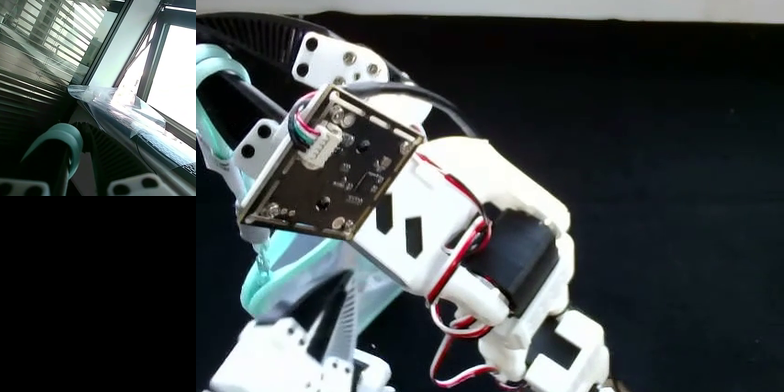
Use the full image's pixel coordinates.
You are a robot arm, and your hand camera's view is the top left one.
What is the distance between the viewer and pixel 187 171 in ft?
1.619

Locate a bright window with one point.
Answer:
(195, 73)

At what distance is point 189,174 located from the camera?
489mm

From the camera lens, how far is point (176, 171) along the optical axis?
50.8 cm

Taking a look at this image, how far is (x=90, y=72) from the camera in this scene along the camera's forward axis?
2.889 feet

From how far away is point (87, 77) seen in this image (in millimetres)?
883

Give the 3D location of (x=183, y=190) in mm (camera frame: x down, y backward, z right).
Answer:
(227, -455, 210)

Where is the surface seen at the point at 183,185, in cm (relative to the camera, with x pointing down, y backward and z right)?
(22.2, -46.8, 21.7)

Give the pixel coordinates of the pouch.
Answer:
[58, 141]

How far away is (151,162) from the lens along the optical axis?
0.530 meters

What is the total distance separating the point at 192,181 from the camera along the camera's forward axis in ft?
1.573

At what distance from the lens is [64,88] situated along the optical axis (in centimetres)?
83.3
